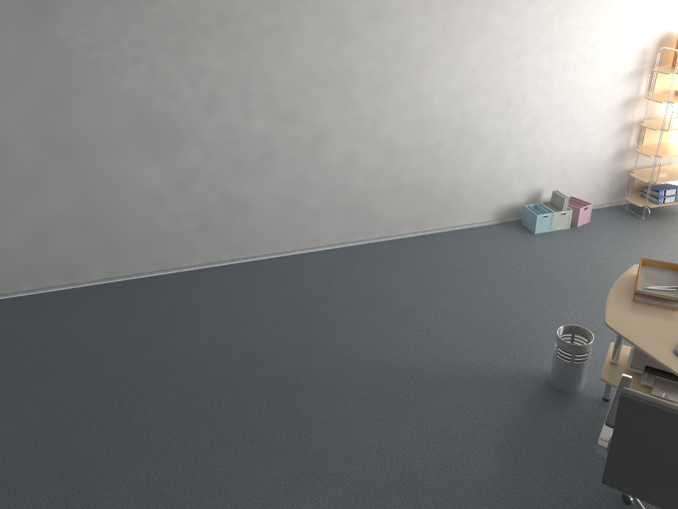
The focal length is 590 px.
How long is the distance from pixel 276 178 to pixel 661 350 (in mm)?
3230

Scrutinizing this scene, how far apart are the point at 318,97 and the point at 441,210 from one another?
162 cm

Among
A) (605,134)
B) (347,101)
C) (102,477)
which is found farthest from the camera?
(605,134)

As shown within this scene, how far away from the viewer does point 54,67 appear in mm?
4218

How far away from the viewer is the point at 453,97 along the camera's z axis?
16.6 ft

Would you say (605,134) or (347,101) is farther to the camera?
(605,134)

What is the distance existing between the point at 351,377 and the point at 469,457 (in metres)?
0.93

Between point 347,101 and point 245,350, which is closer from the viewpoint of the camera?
point 245,350

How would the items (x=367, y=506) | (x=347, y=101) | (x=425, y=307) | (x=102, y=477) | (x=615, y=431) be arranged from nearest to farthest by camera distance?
1. (x=615, y=431)
2. (x=367, y=506)
3. (x=102, y=477)
4. (x=425, y=307)
5. (x=347, y=101)

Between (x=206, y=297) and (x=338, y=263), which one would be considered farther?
(x=338, y=263)

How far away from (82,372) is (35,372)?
328 millimetres

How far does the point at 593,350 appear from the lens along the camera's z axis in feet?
13.0

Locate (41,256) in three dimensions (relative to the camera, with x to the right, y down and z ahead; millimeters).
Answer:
(-2439, 14, 4812)

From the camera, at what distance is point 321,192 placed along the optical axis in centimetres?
517

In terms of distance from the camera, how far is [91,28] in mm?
4168

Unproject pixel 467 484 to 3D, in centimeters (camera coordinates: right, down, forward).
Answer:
(67, 119, 304)

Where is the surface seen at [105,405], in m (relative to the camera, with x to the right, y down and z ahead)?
(-1.46, 0.94, 3.66)

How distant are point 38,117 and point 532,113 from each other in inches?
162

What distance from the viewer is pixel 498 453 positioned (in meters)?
3.20

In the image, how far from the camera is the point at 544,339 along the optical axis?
4.09 m

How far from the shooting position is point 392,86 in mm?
4901

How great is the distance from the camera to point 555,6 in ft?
16.2

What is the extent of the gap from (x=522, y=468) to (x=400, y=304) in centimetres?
169
